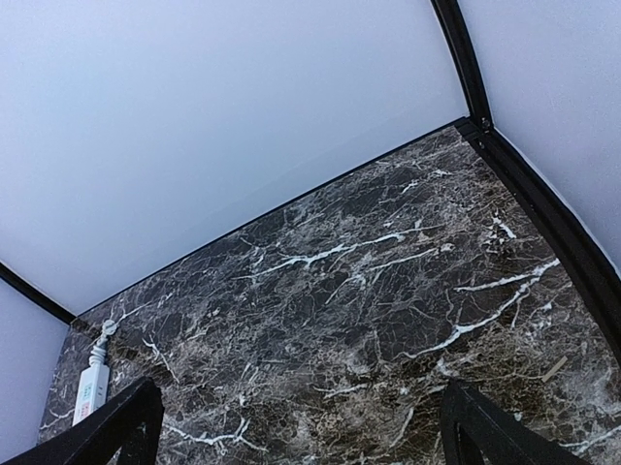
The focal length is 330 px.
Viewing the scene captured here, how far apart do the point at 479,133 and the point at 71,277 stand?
98.2 centimetres

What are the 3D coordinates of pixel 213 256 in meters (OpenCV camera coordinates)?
(-0.162, 0.042, 0.602)

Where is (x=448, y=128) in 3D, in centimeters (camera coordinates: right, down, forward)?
(23.6, -16.8, 48.0)

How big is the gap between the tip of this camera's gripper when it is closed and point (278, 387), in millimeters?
293

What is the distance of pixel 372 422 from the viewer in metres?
0.277

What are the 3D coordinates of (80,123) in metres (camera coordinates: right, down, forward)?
(-0.384, -0.191, 0.468)

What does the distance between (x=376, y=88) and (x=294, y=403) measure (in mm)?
450

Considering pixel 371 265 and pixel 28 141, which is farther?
pixel 28 141

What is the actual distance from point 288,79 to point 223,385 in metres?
0.439

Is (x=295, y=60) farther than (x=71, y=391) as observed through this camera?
No

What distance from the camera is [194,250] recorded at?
688 millimetres

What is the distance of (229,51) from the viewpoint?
0.422 metres

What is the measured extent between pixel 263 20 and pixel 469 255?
401 mm

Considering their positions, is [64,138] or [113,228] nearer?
[64,138]

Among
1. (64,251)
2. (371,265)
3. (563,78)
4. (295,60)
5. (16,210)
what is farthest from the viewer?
(64,251)

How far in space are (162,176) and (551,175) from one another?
0.618 meters

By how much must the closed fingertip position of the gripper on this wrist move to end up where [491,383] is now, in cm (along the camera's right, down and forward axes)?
(16.7, 8.0, 14.7)

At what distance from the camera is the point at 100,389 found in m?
0.504

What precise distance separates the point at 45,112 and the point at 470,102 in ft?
2.398

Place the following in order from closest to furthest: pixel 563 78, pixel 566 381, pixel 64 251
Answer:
pixel 566 381, pixel 563 78, pixel 64 251

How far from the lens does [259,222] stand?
58.9cm

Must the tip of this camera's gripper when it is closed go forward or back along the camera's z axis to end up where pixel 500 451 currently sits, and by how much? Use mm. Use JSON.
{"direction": "back", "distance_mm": 36}

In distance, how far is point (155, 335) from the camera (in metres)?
0.545

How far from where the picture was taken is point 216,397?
1.276 ft

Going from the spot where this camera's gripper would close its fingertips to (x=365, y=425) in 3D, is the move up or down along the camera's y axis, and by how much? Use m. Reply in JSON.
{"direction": "down", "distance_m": 0.132}

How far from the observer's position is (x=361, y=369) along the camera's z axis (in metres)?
0.320

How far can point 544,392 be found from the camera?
0.678ft
